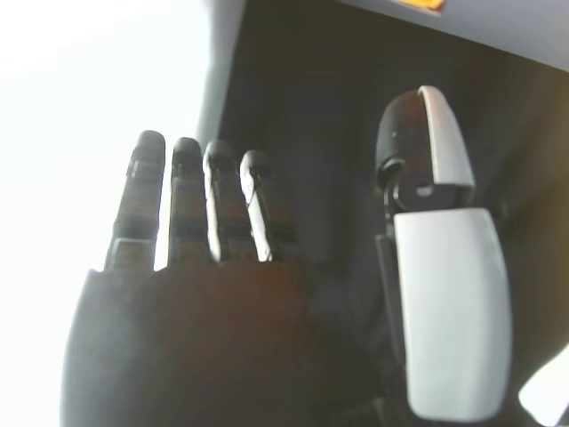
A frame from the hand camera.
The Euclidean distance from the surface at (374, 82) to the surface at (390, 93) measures 52 mm.
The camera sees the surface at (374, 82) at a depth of 771 mm.
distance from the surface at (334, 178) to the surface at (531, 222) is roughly 482 mm
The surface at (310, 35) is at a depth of 757 mm.
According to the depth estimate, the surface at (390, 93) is 771 mm from the camera.
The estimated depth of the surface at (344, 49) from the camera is 765 mm.
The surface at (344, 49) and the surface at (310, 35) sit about 95 mm from each other.
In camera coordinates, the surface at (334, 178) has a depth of 788 mm.
